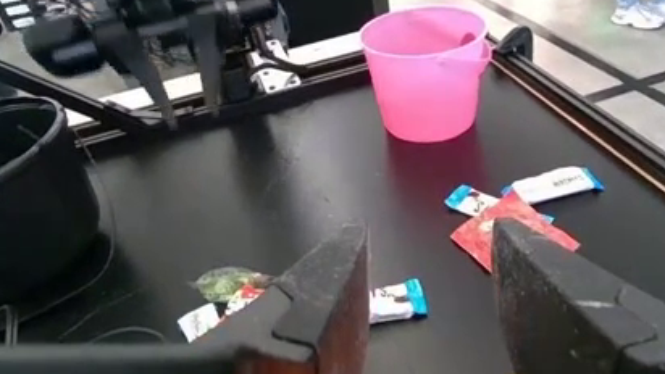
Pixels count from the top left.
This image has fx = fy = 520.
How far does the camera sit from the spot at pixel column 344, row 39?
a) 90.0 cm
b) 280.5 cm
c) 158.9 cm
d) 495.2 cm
a
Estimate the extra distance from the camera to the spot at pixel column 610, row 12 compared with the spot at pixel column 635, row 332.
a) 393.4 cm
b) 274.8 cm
b
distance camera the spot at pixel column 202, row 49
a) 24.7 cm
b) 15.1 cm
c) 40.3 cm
c
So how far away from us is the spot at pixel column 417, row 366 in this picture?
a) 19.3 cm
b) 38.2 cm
b
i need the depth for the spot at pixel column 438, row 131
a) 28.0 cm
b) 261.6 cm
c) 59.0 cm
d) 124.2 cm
c
